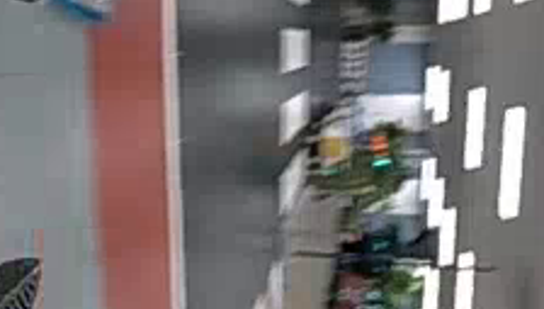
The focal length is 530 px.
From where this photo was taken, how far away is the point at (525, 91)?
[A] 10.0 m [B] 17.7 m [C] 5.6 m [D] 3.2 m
[C] 5.6 m

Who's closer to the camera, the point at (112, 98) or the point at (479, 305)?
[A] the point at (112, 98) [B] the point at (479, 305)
[A] the point at (112, 98)

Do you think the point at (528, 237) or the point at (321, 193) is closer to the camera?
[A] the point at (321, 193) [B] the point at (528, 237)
[B] the point at (528, 237)

